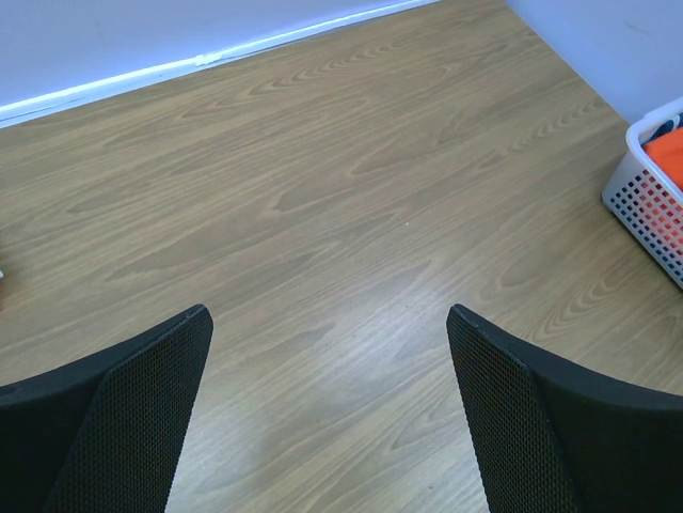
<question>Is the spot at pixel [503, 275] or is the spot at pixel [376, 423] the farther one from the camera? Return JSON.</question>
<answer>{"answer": "spot at pixel [503, 275]"}</answer>
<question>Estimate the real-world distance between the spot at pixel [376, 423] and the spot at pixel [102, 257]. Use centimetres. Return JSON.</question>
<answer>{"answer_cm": 32}</answer>
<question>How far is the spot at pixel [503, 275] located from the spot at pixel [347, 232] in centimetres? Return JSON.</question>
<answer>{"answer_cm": 19}</answer>
